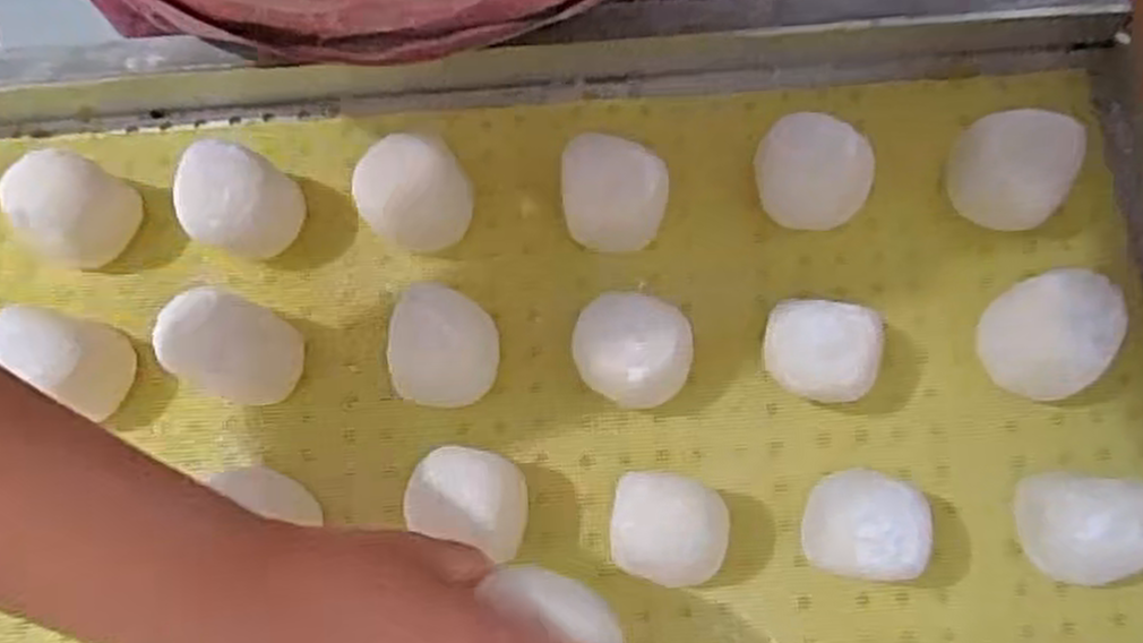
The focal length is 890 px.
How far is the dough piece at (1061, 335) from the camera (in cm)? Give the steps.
Edges: (975, 333), (1127, 333)
Physical size ≈ 7.8 cm
Apparent size = 1127 − 975 = 152 px
Depth = focal length × physical size / apparent size = 890 × 7.8 / 152 = 45.7 cm
